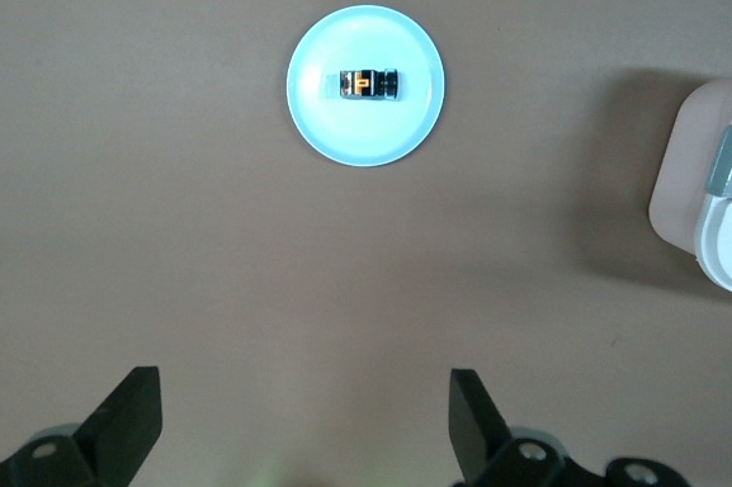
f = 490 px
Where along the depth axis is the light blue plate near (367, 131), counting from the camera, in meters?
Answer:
0.597
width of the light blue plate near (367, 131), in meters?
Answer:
0.186
